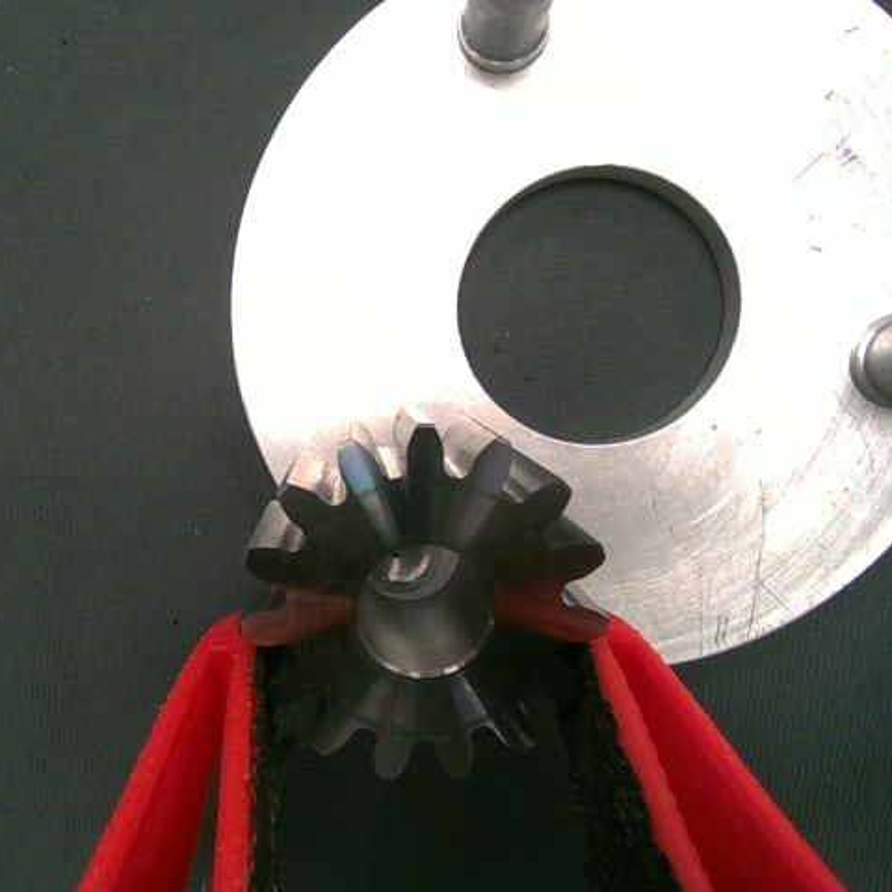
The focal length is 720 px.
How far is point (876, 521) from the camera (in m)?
0.14
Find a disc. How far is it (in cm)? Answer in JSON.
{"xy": [309, 355], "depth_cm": 14.1}
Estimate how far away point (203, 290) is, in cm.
14.7
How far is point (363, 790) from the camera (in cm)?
15.3
